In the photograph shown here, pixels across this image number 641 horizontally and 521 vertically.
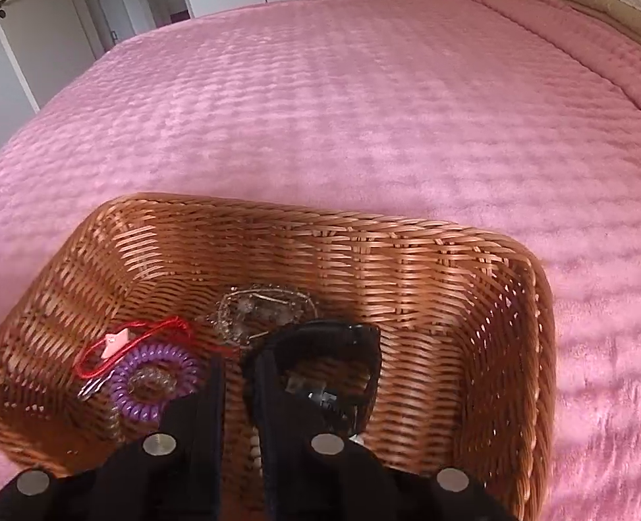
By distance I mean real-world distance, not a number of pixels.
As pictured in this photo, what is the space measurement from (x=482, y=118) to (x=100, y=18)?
12.154ft

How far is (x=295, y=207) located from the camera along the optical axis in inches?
9.27

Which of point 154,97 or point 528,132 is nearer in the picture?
point 528,132

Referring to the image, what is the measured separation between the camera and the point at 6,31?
136.7 centimetres

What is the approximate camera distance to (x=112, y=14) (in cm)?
288.4

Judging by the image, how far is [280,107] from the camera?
1.519ft

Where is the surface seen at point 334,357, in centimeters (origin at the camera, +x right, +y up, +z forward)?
(0.8, -4.7, 19.4)

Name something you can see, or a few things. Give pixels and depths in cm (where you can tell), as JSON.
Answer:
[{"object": "woven wicker basket", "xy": [529, 263], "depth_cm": 18.4}, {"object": "purple coil hair tie", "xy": [154, 381]}, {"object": "black watch-like band", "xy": [315, 342]}, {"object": "pink star", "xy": [118, 345], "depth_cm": 21.6}, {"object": "silver chain", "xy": [263, 312]}]

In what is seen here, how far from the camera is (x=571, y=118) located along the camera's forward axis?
0.41 metres

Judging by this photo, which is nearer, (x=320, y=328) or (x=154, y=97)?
(x=320, y=328)

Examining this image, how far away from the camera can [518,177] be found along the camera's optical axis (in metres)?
0.33

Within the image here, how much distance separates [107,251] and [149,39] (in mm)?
985

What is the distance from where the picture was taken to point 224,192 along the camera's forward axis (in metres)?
0.35

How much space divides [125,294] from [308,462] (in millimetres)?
233

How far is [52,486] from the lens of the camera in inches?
2.11

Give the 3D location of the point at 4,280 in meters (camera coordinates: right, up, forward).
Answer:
(-0.295, -0.019, 0.298)

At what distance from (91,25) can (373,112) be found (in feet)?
9.42

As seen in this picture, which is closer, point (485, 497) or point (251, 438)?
point (485, 497)
